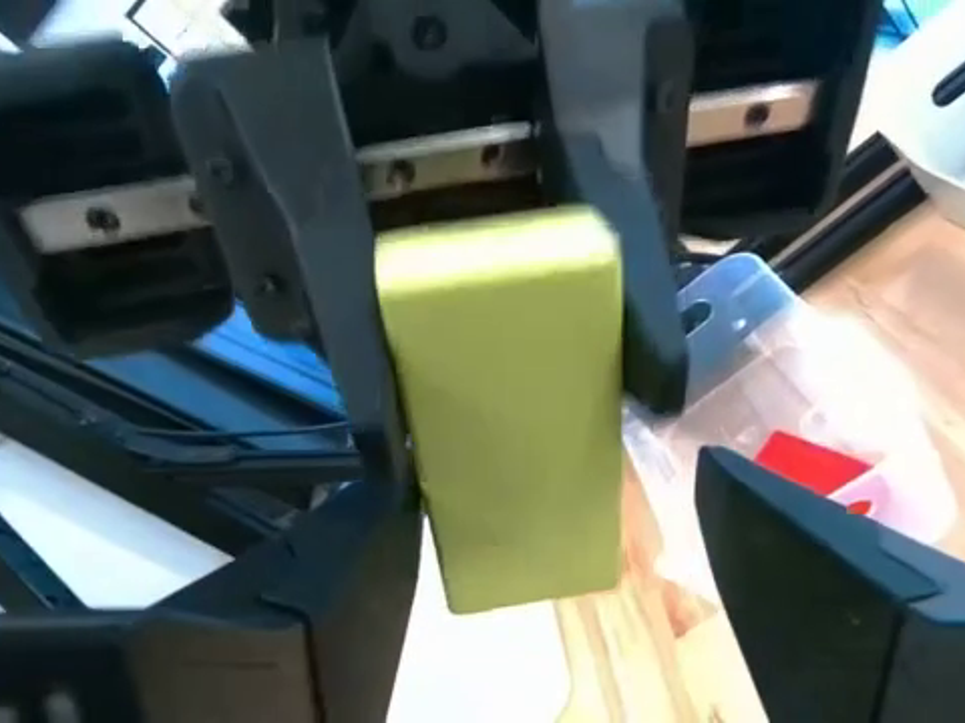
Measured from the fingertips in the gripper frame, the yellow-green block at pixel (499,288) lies 11 millimeters left, 34 millimeters up and 10 millimeters back.
